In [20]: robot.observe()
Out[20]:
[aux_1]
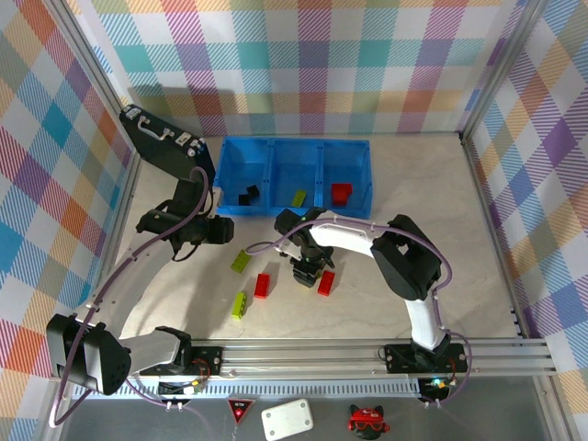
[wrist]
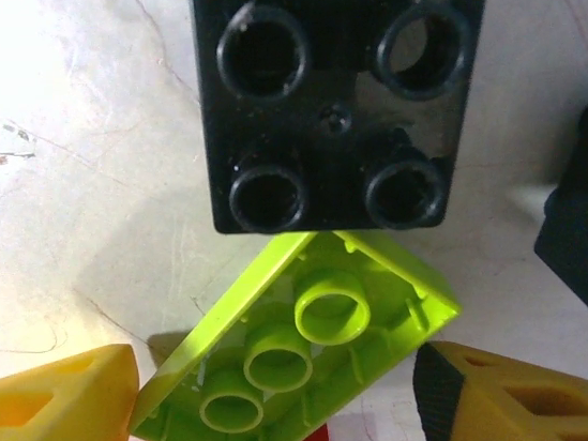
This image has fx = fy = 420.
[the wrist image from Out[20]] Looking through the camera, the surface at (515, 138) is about 7 cm away.
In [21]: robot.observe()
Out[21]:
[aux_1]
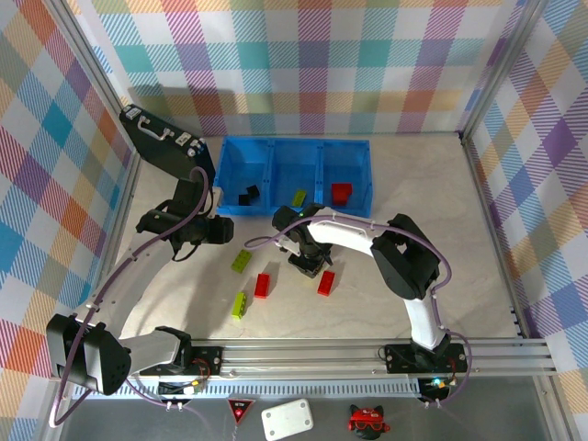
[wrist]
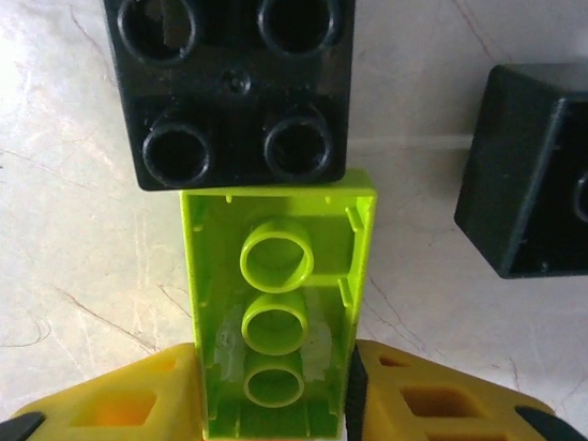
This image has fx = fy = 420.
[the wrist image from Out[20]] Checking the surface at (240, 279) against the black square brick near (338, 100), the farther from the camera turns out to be the surface at (240, 279).
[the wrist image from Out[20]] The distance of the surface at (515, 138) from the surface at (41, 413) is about 9 cm.
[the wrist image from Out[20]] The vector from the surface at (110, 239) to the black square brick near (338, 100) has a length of 5 cm.
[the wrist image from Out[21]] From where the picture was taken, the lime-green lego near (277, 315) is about 9 cm away.
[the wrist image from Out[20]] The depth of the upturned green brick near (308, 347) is 8 cm.
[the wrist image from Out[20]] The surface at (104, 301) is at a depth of 9 cm.
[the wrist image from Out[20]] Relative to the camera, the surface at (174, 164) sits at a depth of 7 cm.
